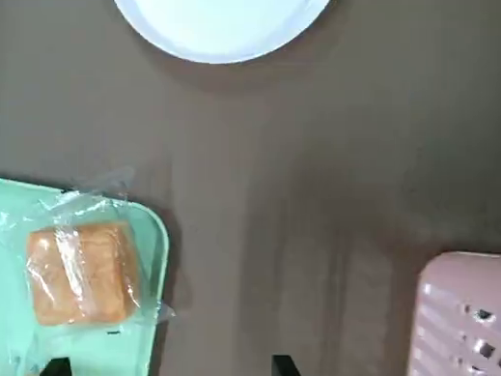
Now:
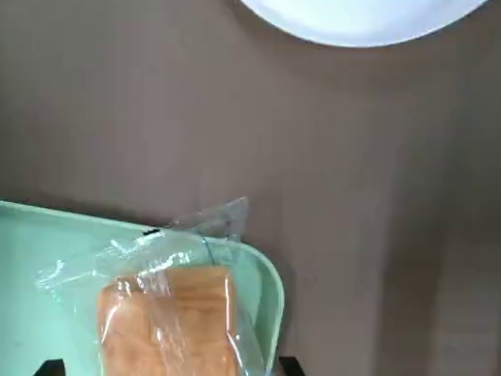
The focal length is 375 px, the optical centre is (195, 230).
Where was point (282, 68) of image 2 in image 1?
[169, 76]
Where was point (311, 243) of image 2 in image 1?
[191, 205]
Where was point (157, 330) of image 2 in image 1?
[67, 259]
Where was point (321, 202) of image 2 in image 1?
[198, 175]
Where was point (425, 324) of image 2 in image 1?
[273, 266]
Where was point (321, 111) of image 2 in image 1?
[197, 109]
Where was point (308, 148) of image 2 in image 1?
[188, 135]
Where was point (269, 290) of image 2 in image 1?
[158, 239]
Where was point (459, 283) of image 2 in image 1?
[296, 236]
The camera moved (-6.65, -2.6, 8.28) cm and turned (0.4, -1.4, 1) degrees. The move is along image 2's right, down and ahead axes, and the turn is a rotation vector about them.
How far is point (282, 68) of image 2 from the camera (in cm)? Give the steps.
Same point in image 1: (169, 76)
Lens distortion: small
Corrected for the turn = (169, 76) rotated by (-0.4, 1.4, -1) degrees = (176, 80)
Disparity in x = 176 - 282 = -106 px
Pixels from centre = 176 - 195 = -19 px
Depth = (focal length * move right - pixels from centre * move ahead) / disparity = (375 * (-6.65) - (-19) * 8.28) / (-106) = (-2493.75 - (-157.32)) / (-106) = -2336.43 / (-106) = 22.0 cm
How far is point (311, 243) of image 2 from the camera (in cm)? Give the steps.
Same point in image 1: (191, 205)
Lens distortion: small
Corrected for the turn = (191, 205) rotated by (-0.4, 1.4, -1) degrees = (200, 208)
Disparity in x = 200 - 311 = -111 px
Pixels from centre = 200 - 195 = 5 px
Depth = (focal length * move right - pixels from centre * move ahead) / disparity = (375 * (-6.65) - 5 * 8.28) / (-111) = (-2493.75 - 41.4) / (-111) = -2535.15 / (-111) = 22.8 cm
